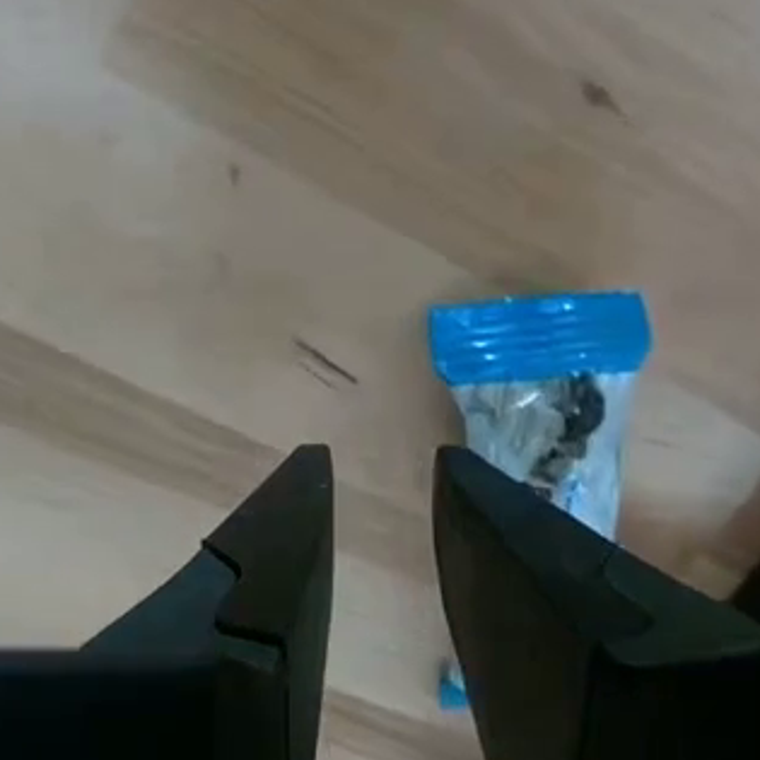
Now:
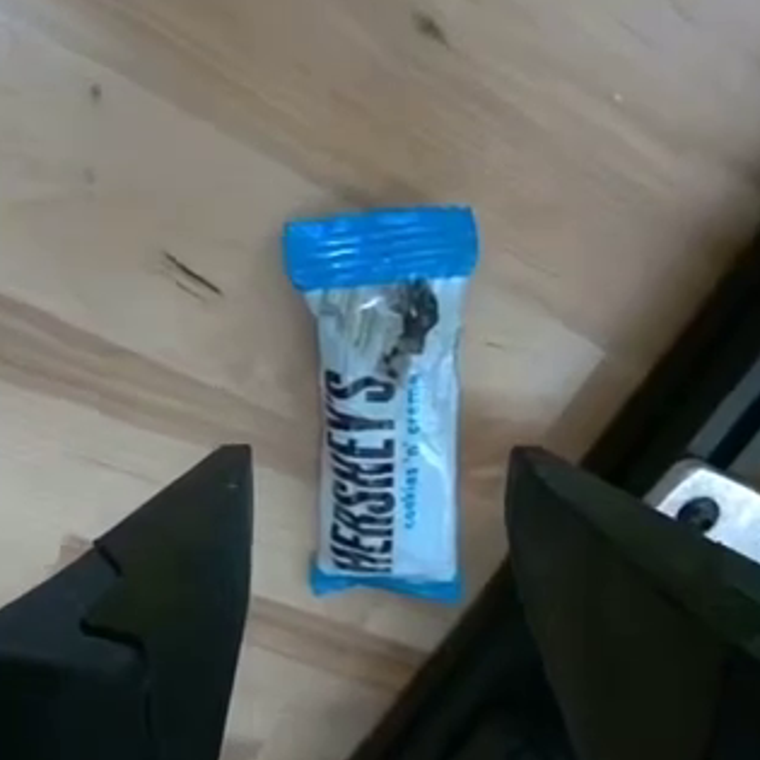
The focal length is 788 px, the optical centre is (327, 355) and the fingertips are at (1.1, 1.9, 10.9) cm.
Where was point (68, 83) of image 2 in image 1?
[206, 163]
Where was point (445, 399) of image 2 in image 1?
[605, 504]
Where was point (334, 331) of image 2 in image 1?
[484, 429]
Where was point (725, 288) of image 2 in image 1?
out of view
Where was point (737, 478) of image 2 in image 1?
out of view
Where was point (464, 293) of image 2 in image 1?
[633, 389]
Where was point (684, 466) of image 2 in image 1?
out of view
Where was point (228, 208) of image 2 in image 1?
[368, 293]
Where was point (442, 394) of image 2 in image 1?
[603, 499]
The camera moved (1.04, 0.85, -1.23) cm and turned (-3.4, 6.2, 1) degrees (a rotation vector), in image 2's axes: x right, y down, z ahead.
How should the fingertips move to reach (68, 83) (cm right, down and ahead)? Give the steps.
In image 1: (206, 163)
Lens distortion: small
With the camera's turn undone = (206, 163) rotated by (3.4, -6.2, -1) degrees = (110, 110)
Shift in x = 110 - 68 = 42 px
Pixels from centre = 110 - 327 = -217 px
Depth = (focal length * move right - pixels from centre * move ahead) / shift = (788 * 1.04 - (-217) * (-1.23)) / 42 = (819.52 - 266.91) / 42 = 552.61 / 42 = 13.2 cm
Right of the camera = (x - centre x) * depth / focal length = (68 - 327) * 13.2 / 788 = -4.3 cm
Down from the camera = (y - centre y) * depth / focal length = (83 - 355) * 13.2 / 788 = -4.6 cm
From the fingertips = (right, down, depth) - fingertips = (-4.3, -4.6, 13.2) - (1.1, 1.9, 10.9) = (-5.4, -6.5, 2.3) cm
Is that point where the fingertips would close? no
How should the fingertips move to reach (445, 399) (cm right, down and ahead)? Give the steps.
In image 1: (605, 504)
Lens distortion: small
With the camera's turn undone = (605, 504) rotated by (3.4, -6.2, -1) degrees = (512, 448)
Shift in x = 512 - 445 = 67 px
Pixels from centre = 512 - 327 = 185 px
Depth = (focal length * move right - pixels from centre * move ahead) / shift = (788 * 1.04 - 185 * (-1.23)) / 67 = (819.52 - (-227.55)) / 67 = 1047.07 / 67 = 15.6 cm
Right of the camera = (x - centre x) * depth / focal length = (445 - 327) * 15.6 / 788 = 2.3 cm
Down from the camera = (y - centre y) * depth / focal length = (399 - 355) * 15.6 / 788 = 0.9 cm
From the fingertips = (right, down, depth) - fingertips = (2.3, 0.9, 15.6) - (1.1, 1.9, 10.9) = (1.2, -1.0, 4.7) cm
Is that point where the fingertips would close? no
